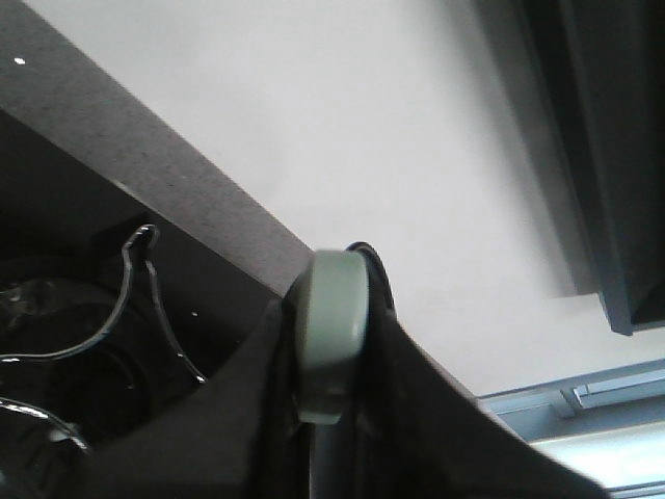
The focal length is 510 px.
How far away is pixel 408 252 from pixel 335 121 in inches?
9.97

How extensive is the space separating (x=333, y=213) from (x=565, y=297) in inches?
16.32

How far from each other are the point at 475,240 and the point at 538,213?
3.29 inches

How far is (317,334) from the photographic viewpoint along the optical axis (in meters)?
0.106

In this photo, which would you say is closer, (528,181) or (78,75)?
(78,75)

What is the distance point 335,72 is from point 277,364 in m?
0.366

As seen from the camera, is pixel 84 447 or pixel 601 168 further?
pixel 601 168

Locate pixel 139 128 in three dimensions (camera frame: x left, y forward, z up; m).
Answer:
(0.160, 0.425, 0.081)

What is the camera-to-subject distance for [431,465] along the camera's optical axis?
0.061 m

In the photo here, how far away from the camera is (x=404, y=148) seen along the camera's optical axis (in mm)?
501

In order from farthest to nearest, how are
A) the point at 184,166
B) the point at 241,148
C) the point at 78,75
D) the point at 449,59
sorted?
the point at 241,148 > the point at 184,166 > the point at 449,59 > the point at 78,75

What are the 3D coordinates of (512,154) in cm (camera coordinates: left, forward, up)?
(-17.9, 51.2, 7.2)

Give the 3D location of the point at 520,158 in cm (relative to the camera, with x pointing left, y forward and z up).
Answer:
(-18.8, 51.6, 6.8)

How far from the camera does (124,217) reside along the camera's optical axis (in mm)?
374

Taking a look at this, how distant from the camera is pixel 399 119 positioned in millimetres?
469

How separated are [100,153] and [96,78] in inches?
2.65

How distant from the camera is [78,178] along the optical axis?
349mm

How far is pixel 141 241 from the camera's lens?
0.936 ft

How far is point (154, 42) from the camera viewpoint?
1.309 ft

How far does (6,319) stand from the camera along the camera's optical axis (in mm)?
261

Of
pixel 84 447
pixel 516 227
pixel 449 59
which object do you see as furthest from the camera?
pixel 516 227

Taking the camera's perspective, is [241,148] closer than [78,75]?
No

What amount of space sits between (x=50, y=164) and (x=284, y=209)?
0.283 m
